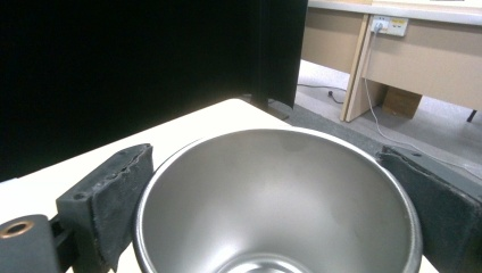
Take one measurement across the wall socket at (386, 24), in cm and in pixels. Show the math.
Real size ≈ 17.0 cm
Edge pixels: (372, 22), (406, 28)
Apparent size = √((406 − 372)² + (28 − 22)²) = 35 px
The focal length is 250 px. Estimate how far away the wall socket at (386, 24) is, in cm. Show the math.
Distance from the camera = focal length × real size ÷ apparent size = 250 × 17.0 ÷ 35 = 121.4 cm
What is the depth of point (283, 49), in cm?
138.7
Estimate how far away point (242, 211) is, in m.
0.108
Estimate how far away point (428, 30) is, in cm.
120.4
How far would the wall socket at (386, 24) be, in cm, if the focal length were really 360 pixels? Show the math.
Distance from the camera = focal length × real size ÷ apparent size = 360 × 17.0 ÷ 35 = 174.9 cm
